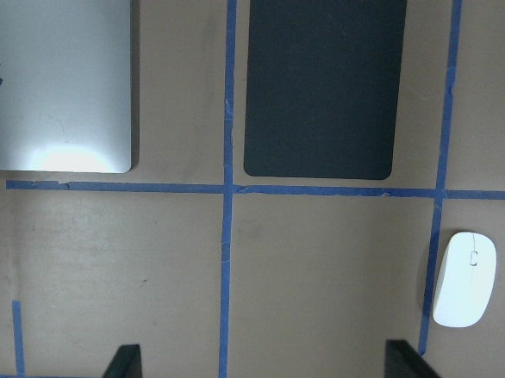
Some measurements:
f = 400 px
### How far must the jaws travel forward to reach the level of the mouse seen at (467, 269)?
Close to 28.5 cm.

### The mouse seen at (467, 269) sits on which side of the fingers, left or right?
From what I can see, right.

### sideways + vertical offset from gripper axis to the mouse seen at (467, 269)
The gripper should go 25.2 cm to the right and 4.4 cm down.

